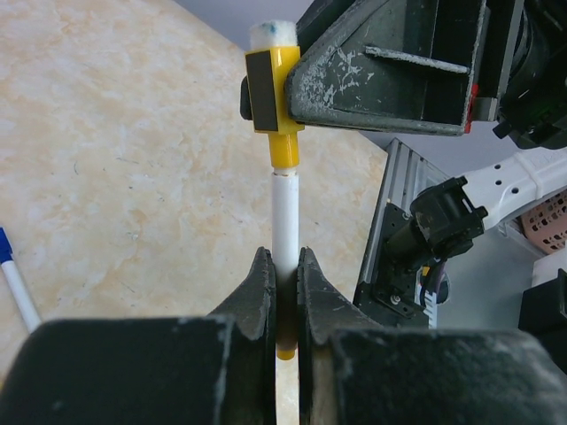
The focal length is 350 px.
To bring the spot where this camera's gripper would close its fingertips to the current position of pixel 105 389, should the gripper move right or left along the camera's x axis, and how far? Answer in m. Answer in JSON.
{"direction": "left", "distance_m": 0.017}

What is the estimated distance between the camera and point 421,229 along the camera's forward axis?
0.458 meters

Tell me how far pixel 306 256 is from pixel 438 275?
1.532ft

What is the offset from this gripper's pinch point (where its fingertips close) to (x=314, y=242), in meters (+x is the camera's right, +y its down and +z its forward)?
(0.035, 0.021, 0.328)

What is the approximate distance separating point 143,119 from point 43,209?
17.5 centimetres

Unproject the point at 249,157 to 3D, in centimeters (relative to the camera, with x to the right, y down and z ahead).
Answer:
(-5.7, -8.2, 50.8)

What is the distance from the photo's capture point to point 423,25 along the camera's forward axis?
125 millimetres

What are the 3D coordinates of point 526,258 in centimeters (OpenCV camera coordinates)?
(50.7, 9.6, 72.8)

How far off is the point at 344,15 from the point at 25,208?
1.156 feet

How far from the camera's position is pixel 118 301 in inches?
12.64

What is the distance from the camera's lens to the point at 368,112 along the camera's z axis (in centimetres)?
11.0

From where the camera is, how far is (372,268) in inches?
19.67

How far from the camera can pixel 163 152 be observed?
0.439m

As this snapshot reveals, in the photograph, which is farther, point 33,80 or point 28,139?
point 33,80

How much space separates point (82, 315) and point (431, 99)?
319 mm

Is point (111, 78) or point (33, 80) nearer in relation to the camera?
point (33, 80)

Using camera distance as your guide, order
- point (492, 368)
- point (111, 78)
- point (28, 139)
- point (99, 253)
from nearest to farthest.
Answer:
1. point (492, 368)
2. point (99, 253)
3. point (28, 139)
4. point (111, 78)

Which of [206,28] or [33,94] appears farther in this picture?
[206,28]

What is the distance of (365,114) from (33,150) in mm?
388

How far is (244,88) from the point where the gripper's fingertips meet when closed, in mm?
74

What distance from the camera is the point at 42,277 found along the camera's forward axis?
302 millimetres

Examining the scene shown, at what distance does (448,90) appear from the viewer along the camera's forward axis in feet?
0.418

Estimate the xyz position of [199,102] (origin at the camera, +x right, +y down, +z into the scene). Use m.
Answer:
(-0.133, -0.168, 0.522)

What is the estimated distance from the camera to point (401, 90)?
12.0 centimetres

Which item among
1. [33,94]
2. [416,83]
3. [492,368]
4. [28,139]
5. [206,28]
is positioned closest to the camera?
[492,368]

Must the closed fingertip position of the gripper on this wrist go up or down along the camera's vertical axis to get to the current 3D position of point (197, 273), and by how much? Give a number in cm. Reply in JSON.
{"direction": "down", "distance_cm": 4.6}

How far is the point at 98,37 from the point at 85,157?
8.92 inches
